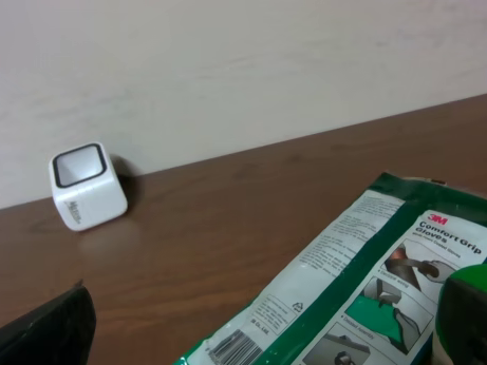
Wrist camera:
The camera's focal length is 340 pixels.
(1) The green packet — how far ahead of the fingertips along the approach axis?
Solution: Something like 4.5 inches.
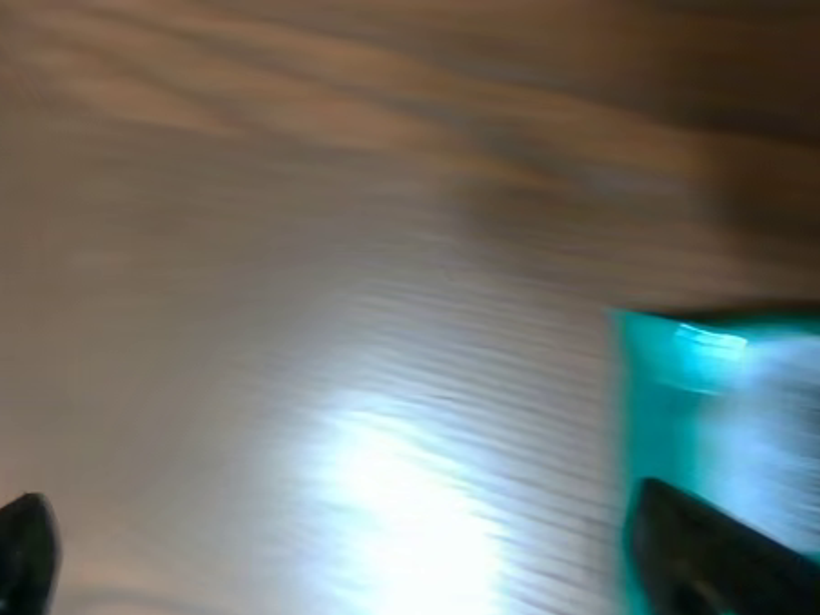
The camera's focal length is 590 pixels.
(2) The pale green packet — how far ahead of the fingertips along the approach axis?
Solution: Something like 2.4 inches.
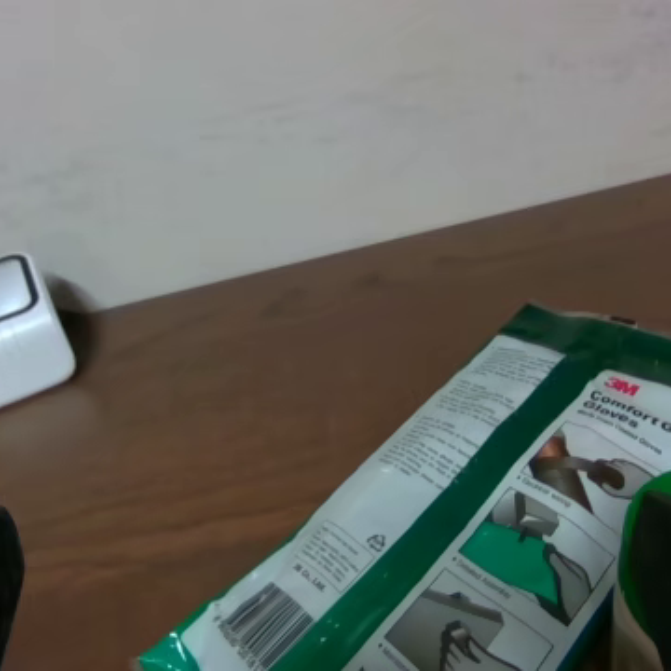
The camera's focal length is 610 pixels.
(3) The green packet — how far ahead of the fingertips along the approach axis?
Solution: Something like 4.6 inches.
